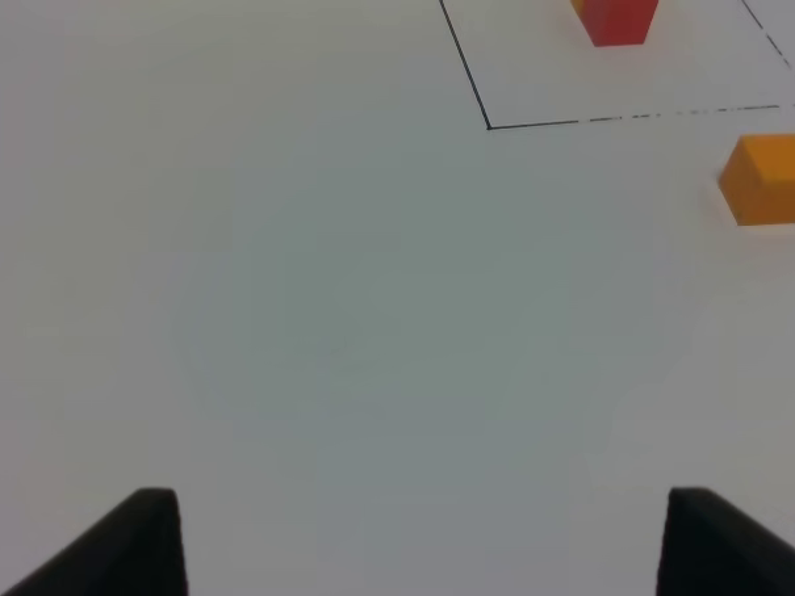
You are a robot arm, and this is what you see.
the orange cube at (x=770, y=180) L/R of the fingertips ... Right
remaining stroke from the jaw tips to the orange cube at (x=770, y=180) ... 33.2 centimetres
